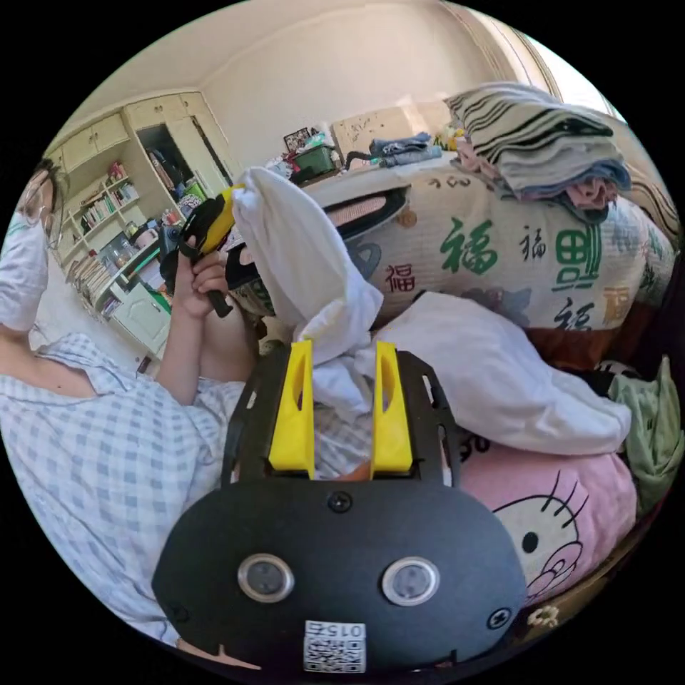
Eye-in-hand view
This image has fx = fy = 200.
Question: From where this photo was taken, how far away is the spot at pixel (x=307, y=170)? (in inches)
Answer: 80.1

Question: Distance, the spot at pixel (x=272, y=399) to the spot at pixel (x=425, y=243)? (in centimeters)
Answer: 50.8

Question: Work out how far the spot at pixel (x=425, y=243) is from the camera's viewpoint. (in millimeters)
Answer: 435

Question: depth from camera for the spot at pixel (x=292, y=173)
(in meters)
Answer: 2.112

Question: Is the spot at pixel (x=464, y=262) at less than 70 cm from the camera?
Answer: Yes.

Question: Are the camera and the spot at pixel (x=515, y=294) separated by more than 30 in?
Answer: No.

